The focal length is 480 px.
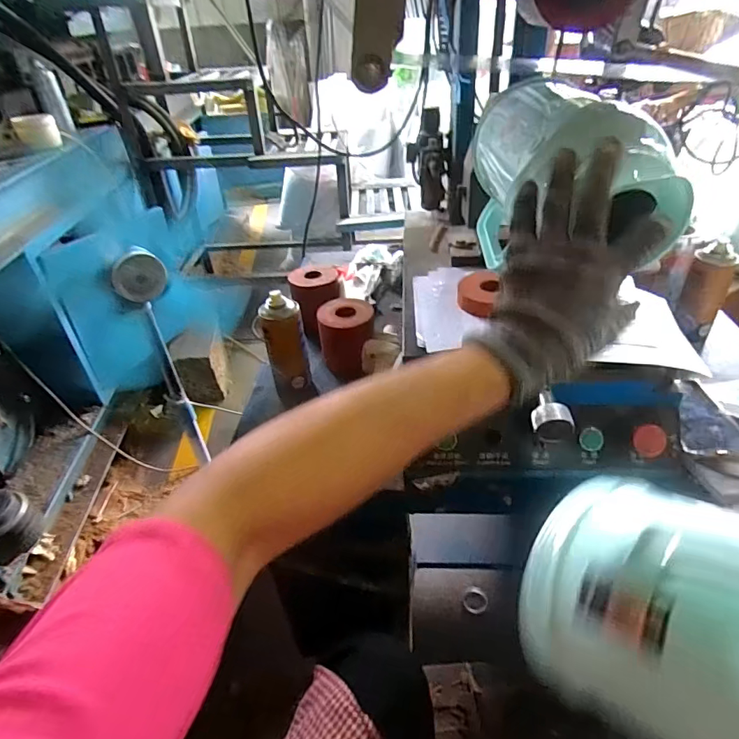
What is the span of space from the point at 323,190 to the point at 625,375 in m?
1.817

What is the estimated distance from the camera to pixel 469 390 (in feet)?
1.039

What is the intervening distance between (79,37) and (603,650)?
254.3cm

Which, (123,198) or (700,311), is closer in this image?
(700,311)

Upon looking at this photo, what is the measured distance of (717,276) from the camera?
77.3cm

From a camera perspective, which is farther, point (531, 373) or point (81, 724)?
point (531, 373)

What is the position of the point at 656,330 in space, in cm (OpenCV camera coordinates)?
(38.8, -5.3, 64.0)

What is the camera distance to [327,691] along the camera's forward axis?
0.498 metres

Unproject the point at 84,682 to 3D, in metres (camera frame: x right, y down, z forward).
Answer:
(-0.105, 0.115, 0.177)

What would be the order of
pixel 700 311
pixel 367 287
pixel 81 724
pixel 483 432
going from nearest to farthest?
pixel 81 724 < pixel 483 432 < pixel 700 311 < pixel 367 287

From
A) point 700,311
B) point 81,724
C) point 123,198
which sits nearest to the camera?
point 81,724

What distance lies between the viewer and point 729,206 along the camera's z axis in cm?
211.6

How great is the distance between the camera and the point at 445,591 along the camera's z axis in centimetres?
118.8

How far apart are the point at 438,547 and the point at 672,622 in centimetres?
80.1

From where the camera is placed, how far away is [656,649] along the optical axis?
0.271 metres

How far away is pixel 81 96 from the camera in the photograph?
1.769m

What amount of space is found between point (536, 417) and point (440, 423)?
284 mm

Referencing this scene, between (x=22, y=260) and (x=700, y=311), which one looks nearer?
(x=700, y=311)

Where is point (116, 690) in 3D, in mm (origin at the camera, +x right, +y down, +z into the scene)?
(-94, 119, 178)

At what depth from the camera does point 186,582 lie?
215 mm

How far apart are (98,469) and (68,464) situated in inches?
5.11

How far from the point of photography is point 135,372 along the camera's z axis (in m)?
1.636

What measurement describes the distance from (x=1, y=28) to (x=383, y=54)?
187.2cm
